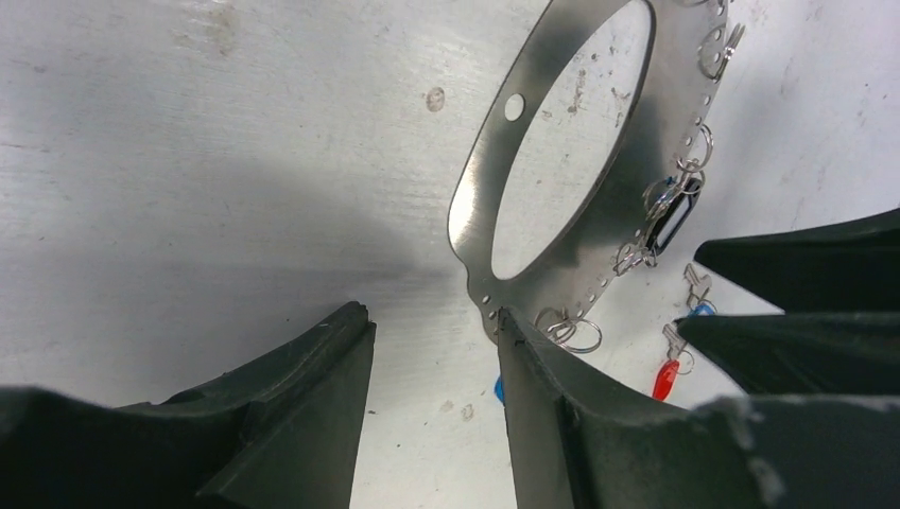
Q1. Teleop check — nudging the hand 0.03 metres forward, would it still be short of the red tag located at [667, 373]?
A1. Yes

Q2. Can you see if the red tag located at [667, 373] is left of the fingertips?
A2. No

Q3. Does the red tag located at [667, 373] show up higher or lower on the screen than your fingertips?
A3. Lower

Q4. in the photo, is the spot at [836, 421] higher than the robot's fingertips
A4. No

